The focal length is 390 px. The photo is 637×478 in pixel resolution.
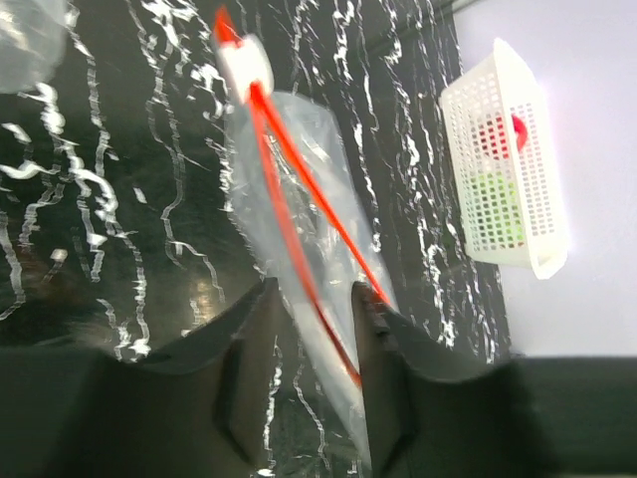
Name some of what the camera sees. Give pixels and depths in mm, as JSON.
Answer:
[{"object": "zipper", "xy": [284, 224], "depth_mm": 339}]

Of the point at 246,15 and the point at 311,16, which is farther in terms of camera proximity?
the point at 311,16

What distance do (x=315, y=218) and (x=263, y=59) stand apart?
5.91 inches

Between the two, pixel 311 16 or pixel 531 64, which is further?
pixel 531 64

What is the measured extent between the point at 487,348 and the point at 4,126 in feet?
2.17

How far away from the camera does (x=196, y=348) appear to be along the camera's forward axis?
80 millimetres

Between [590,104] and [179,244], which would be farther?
[590,104]

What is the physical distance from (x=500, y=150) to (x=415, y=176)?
0.440ft

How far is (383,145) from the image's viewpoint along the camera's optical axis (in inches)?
18.79

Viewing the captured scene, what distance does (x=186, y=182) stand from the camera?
0.27 m

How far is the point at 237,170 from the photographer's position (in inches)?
12.13

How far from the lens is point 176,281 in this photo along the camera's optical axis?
10.18 inches

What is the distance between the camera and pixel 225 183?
0.979 ft

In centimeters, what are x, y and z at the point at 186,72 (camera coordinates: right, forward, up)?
(-9.9, 28.5, 12.6)

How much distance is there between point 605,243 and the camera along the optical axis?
666 millimetres

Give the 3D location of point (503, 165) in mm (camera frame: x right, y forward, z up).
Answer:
(261, 549, 109)

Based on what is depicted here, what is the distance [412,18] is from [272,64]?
0.35 m

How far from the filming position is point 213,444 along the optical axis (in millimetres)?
30
